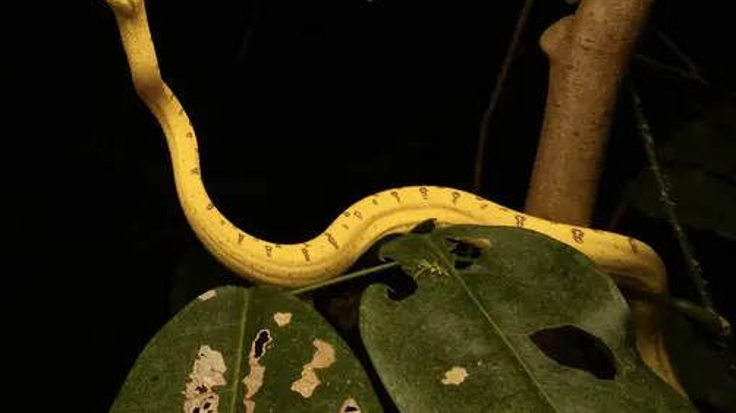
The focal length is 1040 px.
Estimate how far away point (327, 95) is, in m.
0.45
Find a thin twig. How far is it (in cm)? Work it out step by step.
Pixel: (669, 204)
Opposite edges: (631, 81), (710, 309)
Size in the image = sqrt((710 - 631)^2 + (309 - 81)^2) = 241 px
Physical size ≈ 7.9 cm
Distance = focal length * physical size / size in the image = 1040 * 7.9 / 241 = 34.1 cm
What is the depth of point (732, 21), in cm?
46.0
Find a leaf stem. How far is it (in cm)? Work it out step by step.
Pixel: (345, 278)
Opposite edges: (289, 293), (398, 262)
Size in the image = sqrt((398 - 289)^2 + (293 - 262)^2) = 113 px
Physical size ≈ 3.3 cm
Distance = focal length * physical size / size in the image = 1040 * 3.3 / 113 = 30.4 cm
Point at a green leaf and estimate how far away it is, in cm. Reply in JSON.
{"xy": [716, 208], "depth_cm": 37.8}
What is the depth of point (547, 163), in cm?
33.8
